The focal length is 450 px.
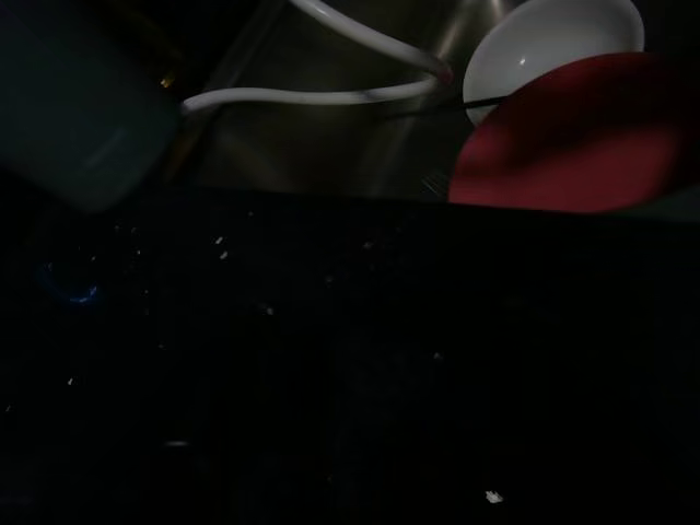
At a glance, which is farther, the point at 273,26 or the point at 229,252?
the point at 273,26

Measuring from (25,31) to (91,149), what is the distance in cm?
6.9

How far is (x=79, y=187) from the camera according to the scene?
0.969ft

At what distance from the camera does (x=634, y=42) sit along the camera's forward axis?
386 millimetres

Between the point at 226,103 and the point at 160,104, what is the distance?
0.052 m

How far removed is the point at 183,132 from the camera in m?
0.339

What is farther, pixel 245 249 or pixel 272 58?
pixel 272 58

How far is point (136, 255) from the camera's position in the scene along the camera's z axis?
7.70 inches

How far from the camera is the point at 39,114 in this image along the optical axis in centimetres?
26.3

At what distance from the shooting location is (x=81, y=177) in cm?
29.1

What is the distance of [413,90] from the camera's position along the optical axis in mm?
331

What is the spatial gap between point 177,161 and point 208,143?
3.1 cm

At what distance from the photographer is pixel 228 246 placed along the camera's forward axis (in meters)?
0.169

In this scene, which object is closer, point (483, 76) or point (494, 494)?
point (494, 494)

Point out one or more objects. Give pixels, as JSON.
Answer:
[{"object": "white bowl", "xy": [552, 38]}]

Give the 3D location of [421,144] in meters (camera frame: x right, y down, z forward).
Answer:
(0.070, -0.115, 0.454)

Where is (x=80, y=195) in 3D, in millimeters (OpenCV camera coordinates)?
(-184, -42, 299)

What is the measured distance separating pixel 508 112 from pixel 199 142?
25.6cm
